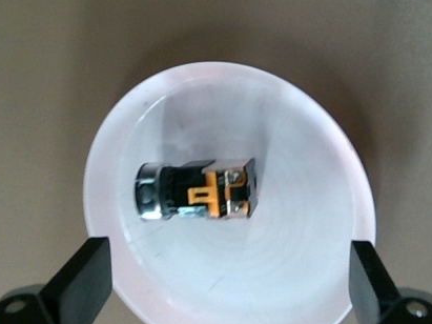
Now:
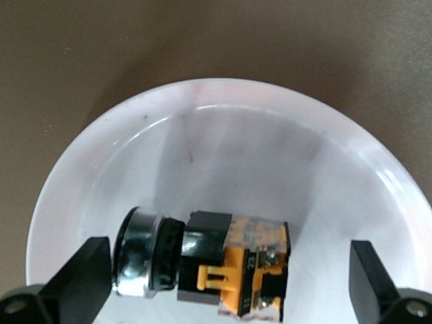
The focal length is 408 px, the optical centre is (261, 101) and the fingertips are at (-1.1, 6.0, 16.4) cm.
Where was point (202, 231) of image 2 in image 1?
[189, 168]
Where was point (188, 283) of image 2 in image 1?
[183, 201]
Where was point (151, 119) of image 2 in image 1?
[150, 104]
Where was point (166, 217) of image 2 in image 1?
[165, 166]
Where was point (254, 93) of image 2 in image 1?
[215, 70]
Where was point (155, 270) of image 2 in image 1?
[162, 198]
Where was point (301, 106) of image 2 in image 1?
[244, 75]
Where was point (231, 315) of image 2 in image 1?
[215, 218]
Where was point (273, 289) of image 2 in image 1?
[240, 196]
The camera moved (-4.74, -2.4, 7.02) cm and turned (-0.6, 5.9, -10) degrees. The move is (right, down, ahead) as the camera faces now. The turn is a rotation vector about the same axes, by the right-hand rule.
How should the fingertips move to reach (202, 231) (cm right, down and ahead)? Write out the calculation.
In image 1: (189, 168)
Lens distortion: small
Corrected for the turn = (189, 168) rotated by (0.6, -5.9, 10) degrees = (135, 148)
Disparity in y = 148 - 231 = -83 px
Pixels from centre = 148 - 101 = 47 px
Depth = (focal length · move down - pixels from centre · move ahead) / disparity = (408 · (-2.4) - 47 · 7.02) / (-83) = (-979.2 - 329.94) / (-83) = -1309.14 / (-83) = 15.8 cm
Right of the camera = (x - centre x) · depth / focal length = (202 - 261) · 15.8 / 408 = -2.3 cm
Down from the camera = (y - centre y) · depth / focal length = (231 - 101) · 15.8 / 408 = 5.0 cm
Offset = (right, down, depth) - fingertips = (-2.3, 5.0, 15.8) - (-1.1, 6.0, 16.4) = (-1.2, -1.0, -0.6) cm
Between the fingers? yes
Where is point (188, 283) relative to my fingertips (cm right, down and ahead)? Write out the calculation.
In image 1: (183, 201)
Lens distortion: small
Corrected for the turn = (183, 201) rotated by (0.6, -5.9, 10) degrees = (122, 180)
Disparity in y = 180 - 283 = -103 px
Pixels from centre = 180 - 101 = 79 px
Depth = (focal length · move down - pixels from centre · move ahead) / disparity = (408 · (-2.4) - 79 · 7.02) / (-103) = (-979.2 - 554.58) / (-103) = -1533.78 / (-103) = 14.9 cm
Right of the camera = (x - centre x) · depth / focal length = (188 - 261) · 14.9 / 408 = -2.7 cm
Down from the camera = (y - centre y) · depth / focal length = (283 - 101) · 14.9 / 408 = 6.6 cm
Offset = (right, down, depth) - fingertips = (-2.7, 6.6, 14.9) - (-1.1, 6.0, 16.4) = (-1.6, 0.6, -1.5) cm
Between the fingers? yes
